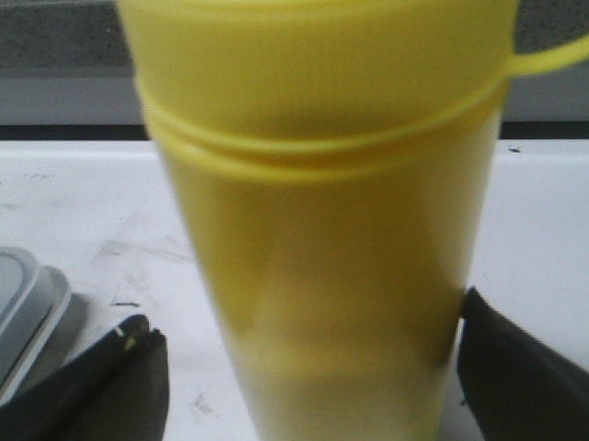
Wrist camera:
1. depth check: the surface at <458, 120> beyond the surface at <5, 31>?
Nope
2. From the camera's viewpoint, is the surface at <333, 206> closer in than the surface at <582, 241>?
Yep
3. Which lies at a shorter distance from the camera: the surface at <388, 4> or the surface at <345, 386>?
The surface at <388, 4>
